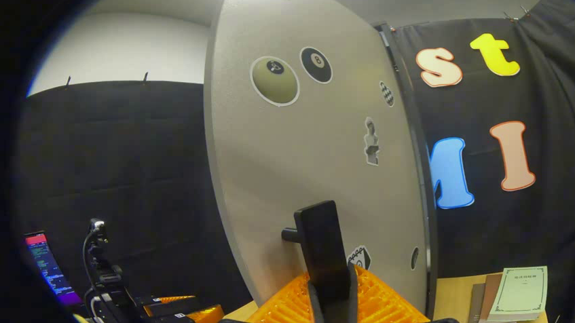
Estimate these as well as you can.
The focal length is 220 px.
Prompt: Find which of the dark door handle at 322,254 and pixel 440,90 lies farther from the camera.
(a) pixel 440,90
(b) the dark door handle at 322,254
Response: (a) pixel 440,90

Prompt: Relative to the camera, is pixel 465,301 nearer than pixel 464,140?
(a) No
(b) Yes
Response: (b) Yes

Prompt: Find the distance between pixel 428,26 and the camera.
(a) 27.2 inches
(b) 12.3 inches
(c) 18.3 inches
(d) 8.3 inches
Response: (a) 27.2 inches

